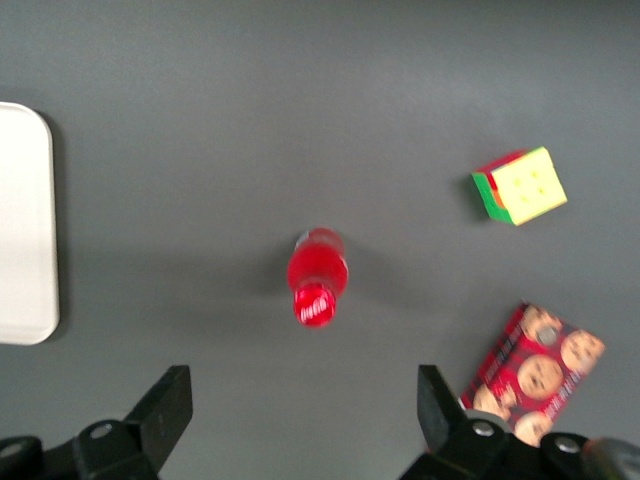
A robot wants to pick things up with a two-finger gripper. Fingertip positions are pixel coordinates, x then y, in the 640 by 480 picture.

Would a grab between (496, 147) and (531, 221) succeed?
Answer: Yes

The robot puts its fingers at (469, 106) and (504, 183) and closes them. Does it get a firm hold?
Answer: No

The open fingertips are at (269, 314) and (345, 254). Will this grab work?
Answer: Yes

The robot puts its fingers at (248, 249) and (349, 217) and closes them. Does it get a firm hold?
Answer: No

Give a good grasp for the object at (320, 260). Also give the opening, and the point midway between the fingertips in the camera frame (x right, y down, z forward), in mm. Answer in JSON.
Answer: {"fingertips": [[263, 298], [363, 272]], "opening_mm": 77, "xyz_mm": [-8, 34, 287]}

